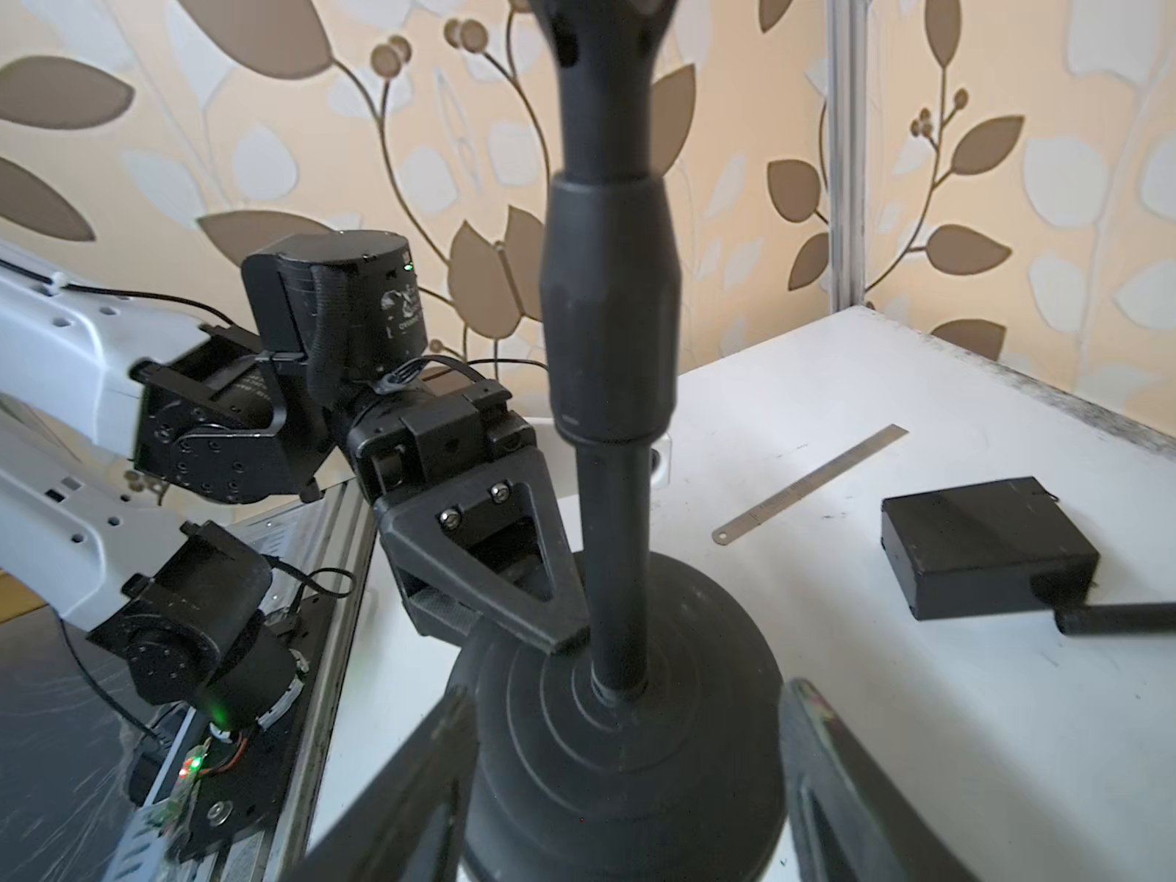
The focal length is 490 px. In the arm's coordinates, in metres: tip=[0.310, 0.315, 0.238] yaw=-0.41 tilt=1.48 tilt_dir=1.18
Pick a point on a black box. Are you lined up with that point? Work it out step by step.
Black box: at (983, 546)
Going straight down, the gripper lands at: (679, 856)
Error right in the image ≈ 0.192 m
Error up in the image ≈ 0.180 m
Image right, in the arm's axes = (cos(yaw), sin(yaw)) = (cos(-0.41), sin(-0.41)) = (0.917, -0.399)
Image up, in the arm's axes = (-sin(yaw), cos(yaw)) = (0.399, 0.917)
Move = error right * image right + error up * image up = 0.192 * (0.917, -0.399) + 0.180 * (0.399, 0.917) = (0.248, 0.088) m
Goal = tip + move = (0.310, 0.315) + (0.248, 0.088) = (0.558, 0.403) m
Length of the move = sqrt(0.248^2 + 0.088^2) = 0.263 m
Lined up (within 0.02 m)? 0.263 >= 0.02, so no
